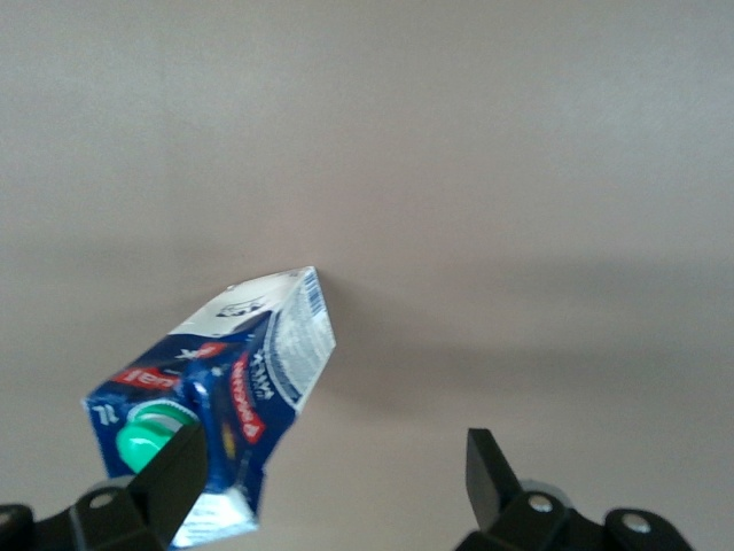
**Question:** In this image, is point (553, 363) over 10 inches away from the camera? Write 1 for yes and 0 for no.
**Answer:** 1

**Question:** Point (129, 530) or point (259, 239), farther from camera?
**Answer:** Point (259, 239).

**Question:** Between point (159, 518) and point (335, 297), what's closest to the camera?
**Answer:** Point (159, 518).

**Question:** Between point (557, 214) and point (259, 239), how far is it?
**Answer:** 9.0 inches.

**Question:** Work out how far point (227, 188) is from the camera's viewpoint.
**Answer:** 13.5 inches.

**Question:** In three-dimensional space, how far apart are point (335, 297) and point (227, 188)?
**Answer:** 4.7 inches.

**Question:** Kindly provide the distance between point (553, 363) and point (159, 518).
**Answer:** 12.6 inches.

